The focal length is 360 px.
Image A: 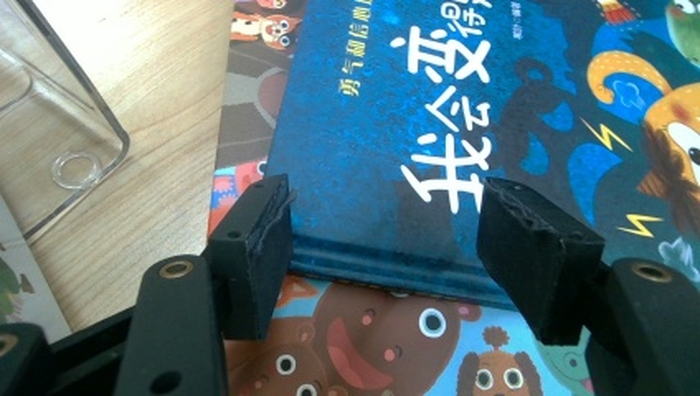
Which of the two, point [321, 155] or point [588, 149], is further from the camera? point [588, 149]
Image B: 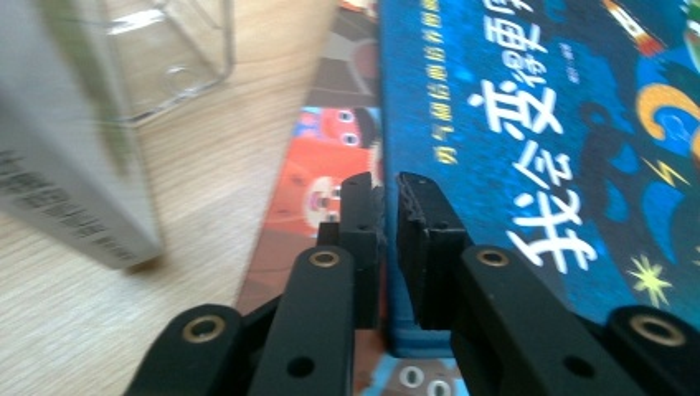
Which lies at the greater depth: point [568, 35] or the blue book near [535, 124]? point [568, 35]
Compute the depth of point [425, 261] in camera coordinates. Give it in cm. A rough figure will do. 8
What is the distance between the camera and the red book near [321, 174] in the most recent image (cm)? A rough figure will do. 13
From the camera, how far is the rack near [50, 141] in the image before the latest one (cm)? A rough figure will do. 13
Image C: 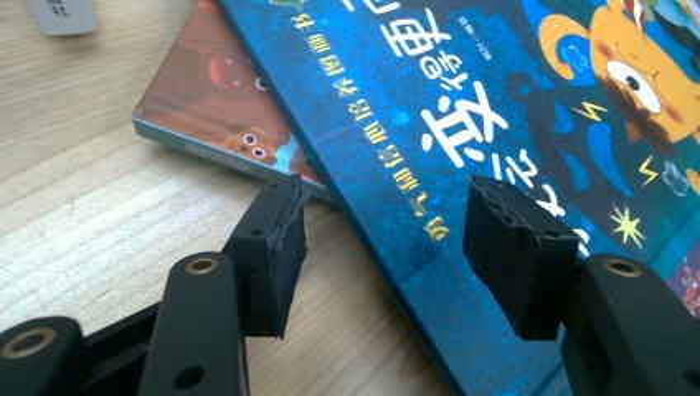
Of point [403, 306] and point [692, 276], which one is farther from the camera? point [692, 276]
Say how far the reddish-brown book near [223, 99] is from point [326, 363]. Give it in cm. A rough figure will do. 9
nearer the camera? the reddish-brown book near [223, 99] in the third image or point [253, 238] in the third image point [253, 238] in the third image
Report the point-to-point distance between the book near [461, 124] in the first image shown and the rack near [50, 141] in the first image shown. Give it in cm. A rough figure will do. 15
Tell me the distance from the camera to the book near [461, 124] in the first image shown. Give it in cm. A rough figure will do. 13
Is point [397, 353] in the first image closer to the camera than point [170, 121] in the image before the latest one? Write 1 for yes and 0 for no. 1
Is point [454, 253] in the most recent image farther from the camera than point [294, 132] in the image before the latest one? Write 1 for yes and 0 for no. 0
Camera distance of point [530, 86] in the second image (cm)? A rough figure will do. 15
